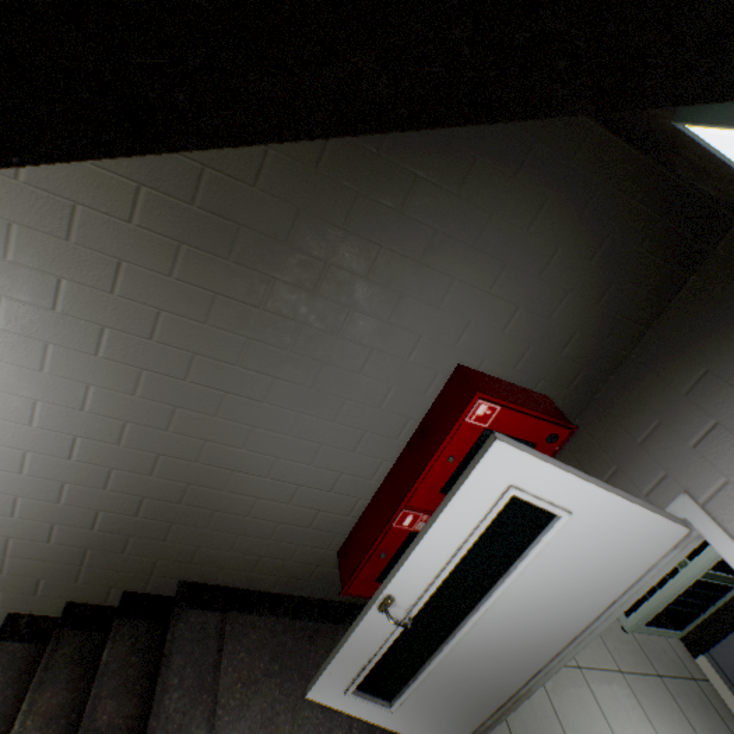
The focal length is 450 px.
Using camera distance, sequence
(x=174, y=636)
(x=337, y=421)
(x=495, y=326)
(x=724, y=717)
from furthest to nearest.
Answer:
(x=724, y=717) > (x=174, y=636) > (x=337, y=421) > (x=495, y=326)

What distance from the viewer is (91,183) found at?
1677 mm

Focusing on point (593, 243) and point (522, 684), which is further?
point (522, 684)

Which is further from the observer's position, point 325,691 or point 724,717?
point 724,717

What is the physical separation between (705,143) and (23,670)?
410cm

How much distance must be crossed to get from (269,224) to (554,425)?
174cm

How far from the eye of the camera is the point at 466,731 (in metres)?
2.78

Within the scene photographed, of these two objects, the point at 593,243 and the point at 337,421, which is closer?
the point at 593,243

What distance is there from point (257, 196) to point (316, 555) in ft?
7.67

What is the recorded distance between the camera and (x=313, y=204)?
1851mm

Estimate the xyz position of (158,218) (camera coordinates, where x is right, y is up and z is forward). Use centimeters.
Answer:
(-85, 61, 178)

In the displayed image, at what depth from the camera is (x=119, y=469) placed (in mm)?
2423

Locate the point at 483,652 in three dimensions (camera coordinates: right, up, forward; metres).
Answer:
(0.61, -1.50, 2.46)

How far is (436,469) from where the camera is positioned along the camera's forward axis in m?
2.40

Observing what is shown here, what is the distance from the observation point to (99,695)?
2478 millimetres

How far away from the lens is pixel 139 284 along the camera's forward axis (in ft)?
6.28

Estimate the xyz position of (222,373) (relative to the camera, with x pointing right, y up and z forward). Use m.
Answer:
(-0.71, -0.03, 2.21)

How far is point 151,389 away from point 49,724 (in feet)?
6.14

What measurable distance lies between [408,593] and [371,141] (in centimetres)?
212

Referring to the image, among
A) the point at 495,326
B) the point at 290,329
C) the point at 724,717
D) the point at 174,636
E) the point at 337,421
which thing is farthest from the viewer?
the point at 724,717

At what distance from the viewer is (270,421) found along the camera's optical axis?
242 cm

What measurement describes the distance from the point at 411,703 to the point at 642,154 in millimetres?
3146

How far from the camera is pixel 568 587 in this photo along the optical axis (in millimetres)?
2215
